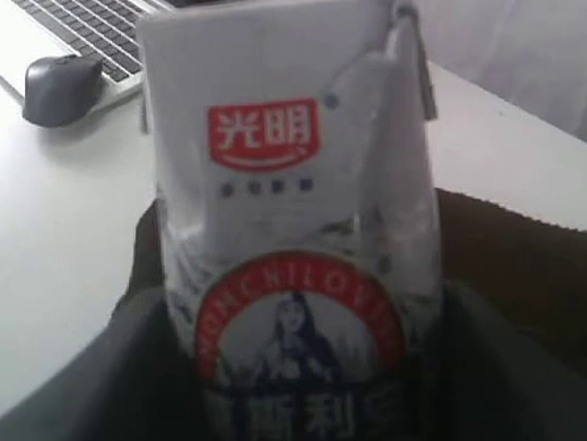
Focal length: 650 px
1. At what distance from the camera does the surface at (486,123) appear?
About 64.0 cm.
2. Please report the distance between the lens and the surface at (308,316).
About 9.7 cm.
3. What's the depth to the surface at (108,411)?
About 7.7 cm.
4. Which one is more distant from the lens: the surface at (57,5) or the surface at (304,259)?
The surface at (57,5).
